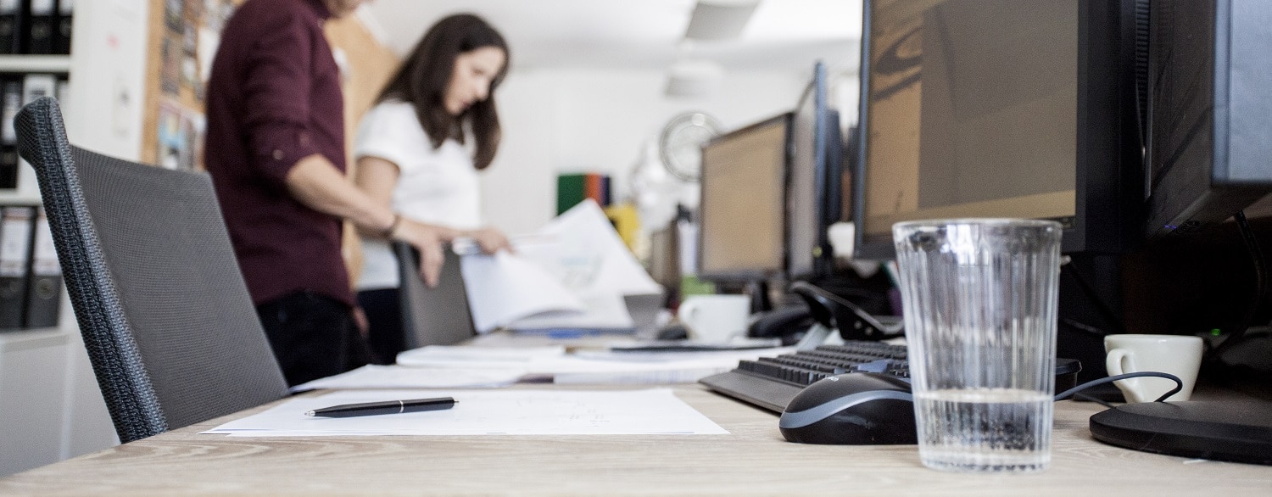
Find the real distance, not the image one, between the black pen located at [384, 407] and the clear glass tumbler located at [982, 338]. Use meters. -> The distance is about 0.363 metres.
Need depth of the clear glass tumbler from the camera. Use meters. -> 0.523 metres from the camera.
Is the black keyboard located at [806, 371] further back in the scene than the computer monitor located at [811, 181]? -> no
